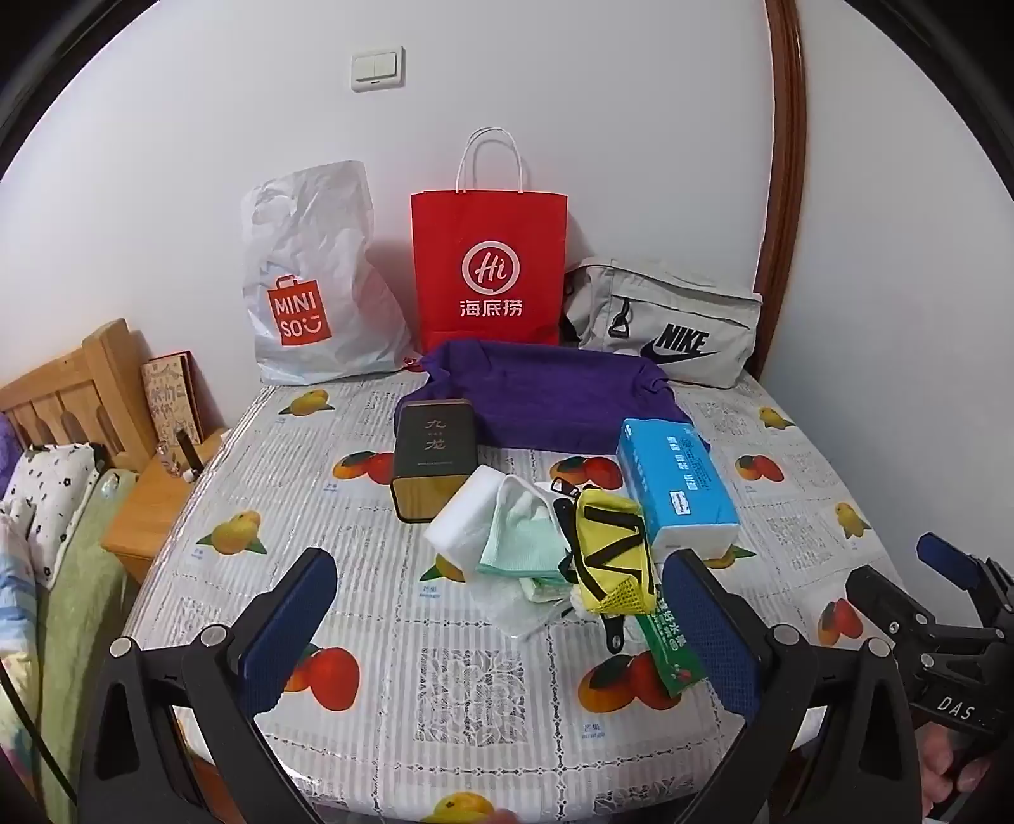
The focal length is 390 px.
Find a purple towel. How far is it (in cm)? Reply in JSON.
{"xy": [554, 399], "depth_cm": 54.5}
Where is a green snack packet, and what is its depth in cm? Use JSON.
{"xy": [677, 665], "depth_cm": 24.8}
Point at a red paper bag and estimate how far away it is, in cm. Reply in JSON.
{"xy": [487, 250], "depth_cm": 52.7}
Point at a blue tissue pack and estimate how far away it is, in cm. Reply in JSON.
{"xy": [667, 468], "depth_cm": 35.5}
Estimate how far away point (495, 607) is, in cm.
29.9
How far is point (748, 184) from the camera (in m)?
0.559
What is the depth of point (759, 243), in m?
0.642
